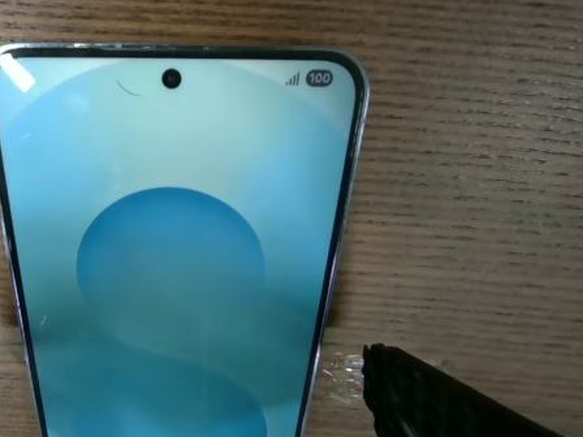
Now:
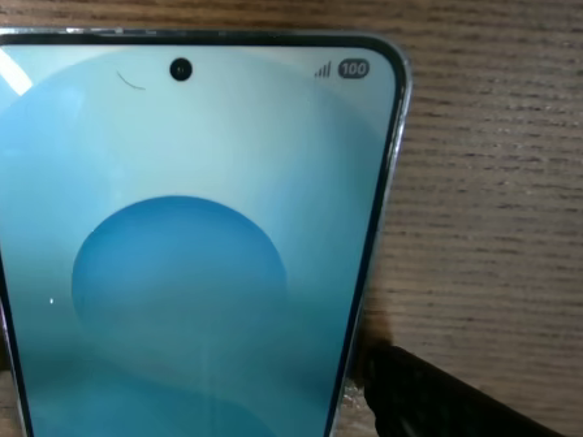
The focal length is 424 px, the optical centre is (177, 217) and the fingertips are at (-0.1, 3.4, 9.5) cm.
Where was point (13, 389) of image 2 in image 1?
[24, 362]
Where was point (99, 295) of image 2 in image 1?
[101, 275]
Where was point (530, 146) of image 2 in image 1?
[479, 144]
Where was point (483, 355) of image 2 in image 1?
[446, 332]
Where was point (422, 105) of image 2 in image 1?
[384, 109]
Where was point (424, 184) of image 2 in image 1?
[388, 177]
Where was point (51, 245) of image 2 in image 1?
[59, 230]
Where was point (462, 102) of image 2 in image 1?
[419, 105]
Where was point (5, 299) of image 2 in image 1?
[18, 279]
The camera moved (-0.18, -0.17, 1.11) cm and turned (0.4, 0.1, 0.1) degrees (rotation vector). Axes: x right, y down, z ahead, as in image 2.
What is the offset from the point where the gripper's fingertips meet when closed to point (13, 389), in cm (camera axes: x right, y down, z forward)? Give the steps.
Match in image 1: (24, 362)
Lens distortion: small
Corrected for the turn = (24, 362) rotated by (-0.4, -0.1, -0.1) degrees = (23, 366)
Disparity in y = 366 - 389 = -23 px
Pixels from centre = 366 - 217 = 149 px
Depth = (focal length * move down - pixels from centre * move ahead) / disparity = (424 * (-0.17) - 149 * 1.11) / (-23) = (-72.08 - 165.39) / (-23) = -237.47 / (-23) = 10.3 cm
Right of the camera = (x - centre x) * depth / focal length = (13 - 177) * 10.3 / 424 = -4.0 cm
Down from the camera = (y - centre y) * depth / focal length = (389 - 217) * 10.3 / 424 = 4.2 cm
Offset = (right, down, depth) - fingertips = (-4.0, 4.2, 10.3) - (-0.1, 3.4, 9.5) = (-3.9, 0.8, 0.8) cm
Between the fingers? maybe
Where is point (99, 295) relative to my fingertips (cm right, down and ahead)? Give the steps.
Match in image 1: (101, 275)
Lens distortion: small
Corrected for the turn = (101, 275) rotated by (-0.4, -0.1, -0.1) degrees = (100, 278)
Disparity in y = 278 - 295 = -17 px
Pixels from centre = 278 - 217 = 61 px
Depth = (focal length * move down - pixels from centre * move ahead) / disparity = (424 * (-0.17) - 61 * 1.11) / (-17) = (-72.08 - 67.71) / (-17) = -139.79 / (-17) = 8.2 cm
Right of the camera = (x - centre x) * depth / focal length = (99 - 177) * 8.2 / 424 = -1.5 cm
Down from the camera = (y - centre y) * depth / focal length = (295 - 217) * 8.2 / 424 = 1.5 cm
Offset = (right, down, depth) - fingertips = (-1.5, 1.5, 8.2) - (-0.1, 3.4, 9.5) = (-1.4, -1.9, -1.3) cm
Between the fingers? no
